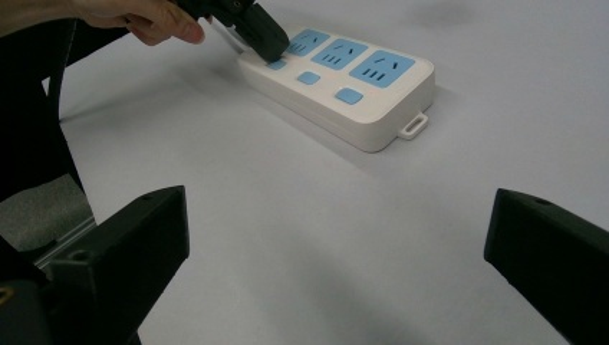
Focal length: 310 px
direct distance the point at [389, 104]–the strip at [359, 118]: 21 millimetres
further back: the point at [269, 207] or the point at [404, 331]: the point at [269, 207]
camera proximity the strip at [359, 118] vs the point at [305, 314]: the point at [305, 314]
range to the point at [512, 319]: 131 millimetres
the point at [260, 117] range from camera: 266 millimetres
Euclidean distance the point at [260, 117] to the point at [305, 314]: 165 millimetres
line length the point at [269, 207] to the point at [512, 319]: 138 millimetres
